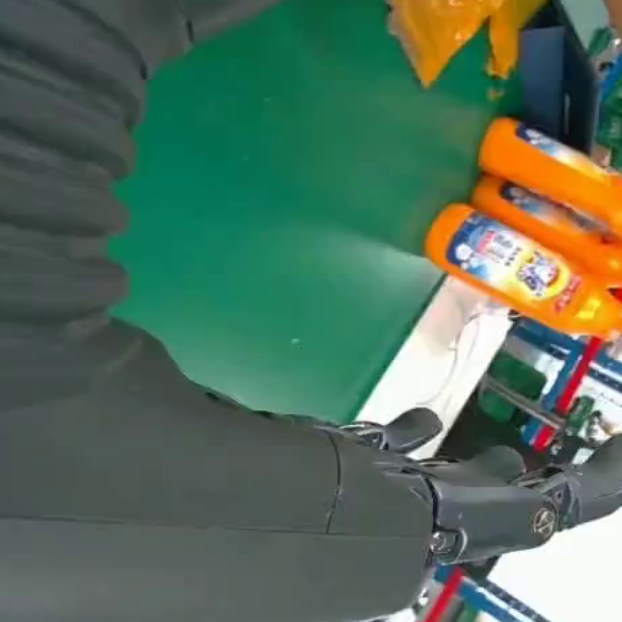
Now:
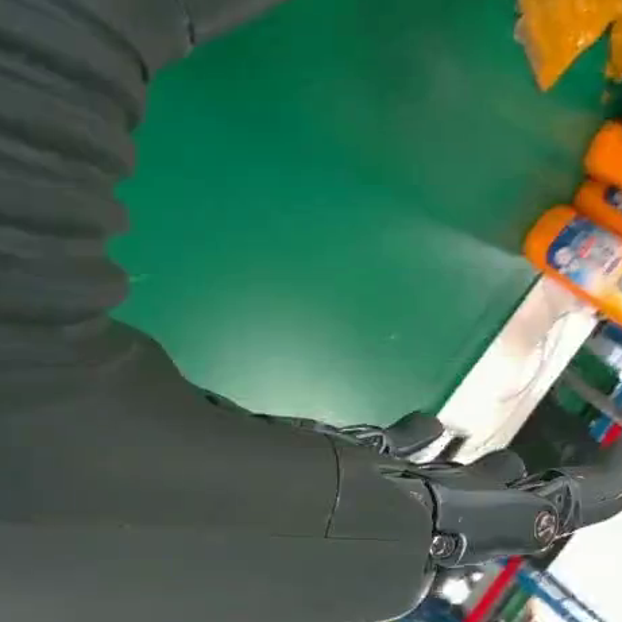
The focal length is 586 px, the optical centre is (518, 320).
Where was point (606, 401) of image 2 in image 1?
[533, 404]
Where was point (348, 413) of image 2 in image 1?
hidden
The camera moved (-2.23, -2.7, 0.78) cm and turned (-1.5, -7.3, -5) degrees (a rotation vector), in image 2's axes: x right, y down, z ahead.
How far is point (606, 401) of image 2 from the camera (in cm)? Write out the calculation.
Match in image 1: (533, 404)
Lens distortion: small
Without the rotation = (533, 404) rotated by (1.5, 7.3, 5) degrees = (601, 393)
Parallax in y = 393 - 401 = -8 px, too small to triangulate
Depth ≈ 250.8 cm
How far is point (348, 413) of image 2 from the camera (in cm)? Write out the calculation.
Match in image 1: hidden, so can't triangulate
Depth ≈ 63.4 cm
